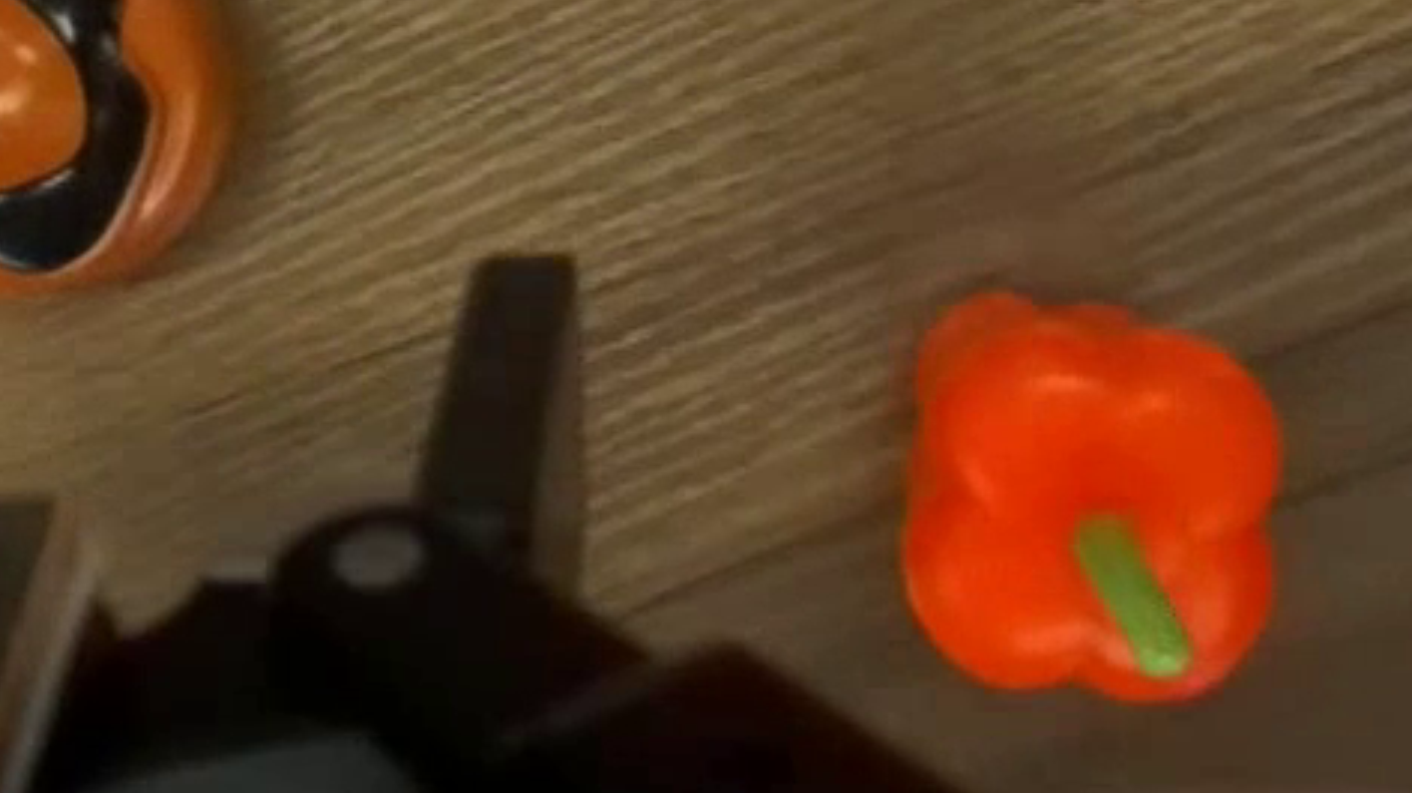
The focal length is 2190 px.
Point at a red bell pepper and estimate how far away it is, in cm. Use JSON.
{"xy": [1096, 477], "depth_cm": 27.2}
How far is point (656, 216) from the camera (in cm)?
32.0
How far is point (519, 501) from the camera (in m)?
0.12
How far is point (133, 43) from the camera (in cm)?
29.5
